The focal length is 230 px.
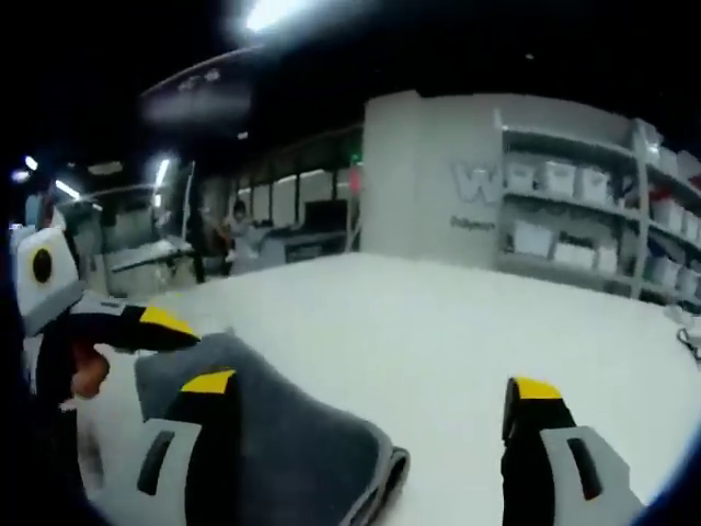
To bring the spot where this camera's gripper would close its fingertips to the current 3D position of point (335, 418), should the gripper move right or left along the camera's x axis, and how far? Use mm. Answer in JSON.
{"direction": "left", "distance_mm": 36}

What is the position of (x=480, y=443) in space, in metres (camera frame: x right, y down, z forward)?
(0.114, 0.169, 0.162)

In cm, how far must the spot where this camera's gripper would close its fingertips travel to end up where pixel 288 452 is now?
11.0

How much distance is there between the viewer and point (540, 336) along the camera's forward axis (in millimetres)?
350

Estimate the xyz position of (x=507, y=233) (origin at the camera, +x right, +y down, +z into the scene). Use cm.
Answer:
(162.8, -44.1, 226.7)

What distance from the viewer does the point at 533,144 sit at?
1670 millimetres

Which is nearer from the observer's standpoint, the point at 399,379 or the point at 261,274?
the point at 399,379

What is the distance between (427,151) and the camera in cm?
262.6

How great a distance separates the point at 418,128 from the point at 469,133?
2.215ft

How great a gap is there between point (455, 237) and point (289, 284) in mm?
2476

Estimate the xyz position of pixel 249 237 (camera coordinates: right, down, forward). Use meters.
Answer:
(-1.349, -0.413, 2.456)

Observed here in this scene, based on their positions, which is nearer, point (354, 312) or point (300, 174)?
point (354, 312)

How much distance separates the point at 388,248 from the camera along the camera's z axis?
320.2cm

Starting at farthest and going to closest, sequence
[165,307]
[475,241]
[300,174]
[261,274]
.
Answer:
[300,174] → [475,241] → [261,274] → [165,307]

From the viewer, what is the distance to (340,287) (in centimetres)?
64.7

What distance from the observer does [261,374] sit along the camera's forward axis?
223 millimetres

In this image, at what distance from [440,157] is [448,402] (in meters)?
2.967

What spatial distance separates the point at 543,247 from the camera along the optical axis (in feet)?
6.071

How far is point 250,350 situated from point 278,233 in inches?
93.36

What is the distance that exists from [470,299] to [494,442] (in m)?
0.444

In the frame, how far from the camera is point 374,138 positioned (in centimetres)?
293.0

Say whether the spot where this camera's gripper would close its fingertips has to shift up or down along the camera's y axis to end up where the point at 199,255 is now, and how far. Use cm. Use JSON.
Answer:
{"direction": "up", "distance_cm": 11.7}

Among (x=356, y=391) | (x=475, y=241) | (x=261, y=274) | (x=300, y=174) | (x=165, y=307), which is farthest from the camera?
(x=300, y=174)

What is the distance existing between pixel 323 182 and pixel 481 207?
2.854 metres

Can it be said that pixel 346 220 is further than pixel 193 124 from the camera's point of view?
Yes

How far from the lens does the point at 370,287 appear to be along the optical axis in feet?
2.143

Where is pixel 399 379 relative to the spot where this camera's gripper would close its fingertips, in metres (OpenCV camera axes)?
(0.033, 0.083, 0.149)
